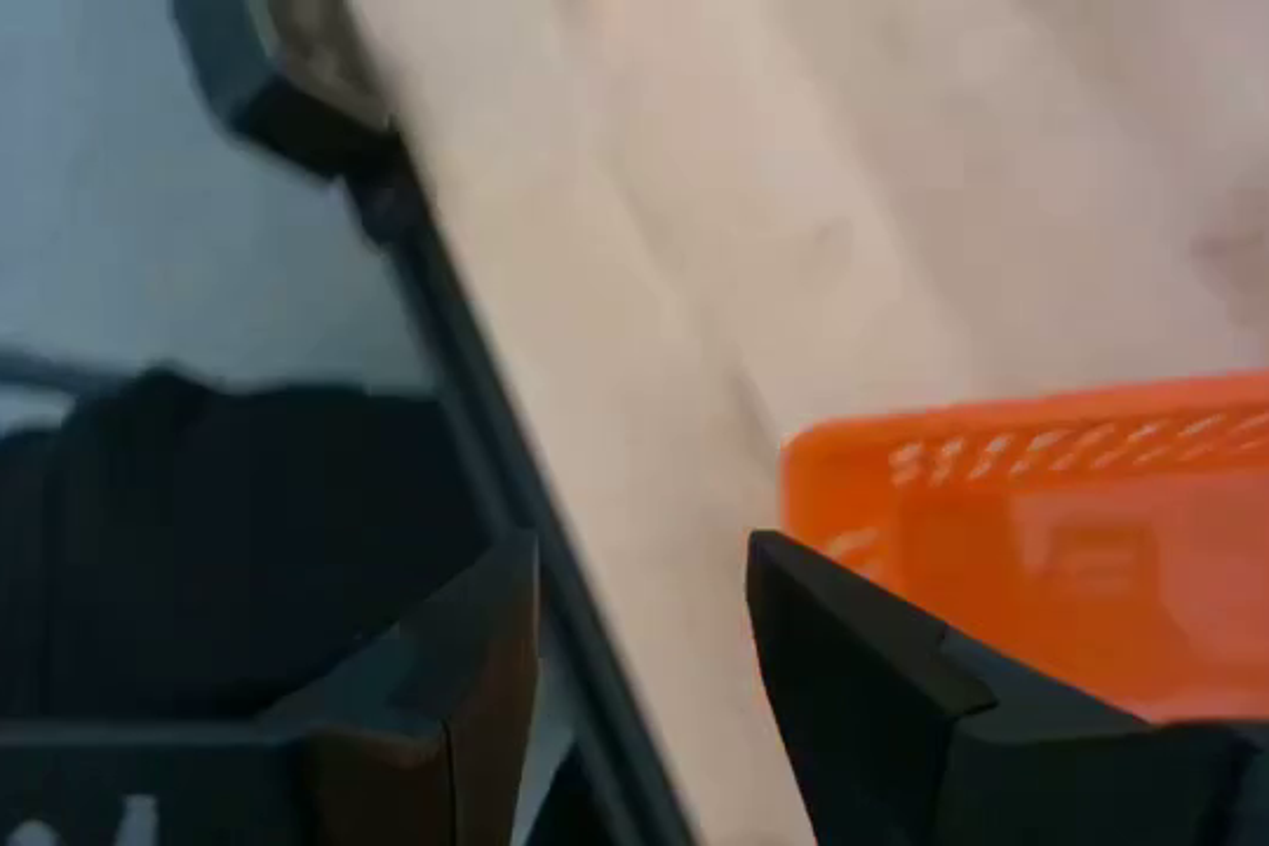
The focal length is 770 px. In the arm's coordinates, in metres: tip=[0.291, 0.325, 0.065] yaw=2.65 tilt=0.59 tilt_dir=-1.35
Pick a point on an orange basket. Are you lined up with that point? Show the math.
Orange basket: at (1100, 525)
Going straight down, the gripper lands at: (761, 530)
Error right in the picture ≈ 0.069 m
Error up in the picture ≈ 0.003 m
Picture right, in the arm's axes = (cos(yaw), sin(yaw)) = (cos(2.65), sin(2.65)) = (-0.882, 0.472)
Picture up, in the arm's axes = (-sin(yaw), cos(yaw)) = (-0.472, -0.882)
Move = error right × picture right + error up × picture up = 0.069 × (-0.882, 0.472) + 0.003 × (-0.472, -0.882) = (-0.062, 0.030) m
Target = tip + move = (0.291, 0.325) + (-0.062, 0.030) = (0.229, 0.355) m
Distance to move = √((-0.062)² + 0.030²) = 0.069 m
Lined up (within 0.02 m)? 0.069 ≥ 0.02, so no
